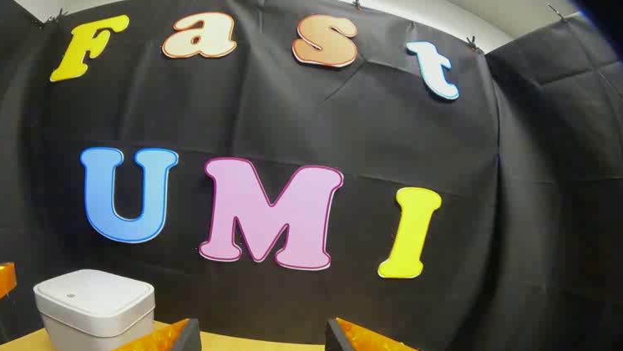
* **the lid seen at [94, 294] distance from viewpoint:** 34.6cm
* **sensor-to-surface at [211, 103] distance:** 75.0cm
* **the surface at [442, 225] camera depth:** 82.3cm
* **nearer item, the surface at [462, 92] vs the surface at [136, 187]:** The surface at [136, 187]
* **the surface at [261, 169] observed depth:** 75.3cm
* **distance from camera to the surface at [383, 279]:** 78.6cm
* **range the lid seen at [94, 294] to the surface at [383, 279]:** 80.6cm
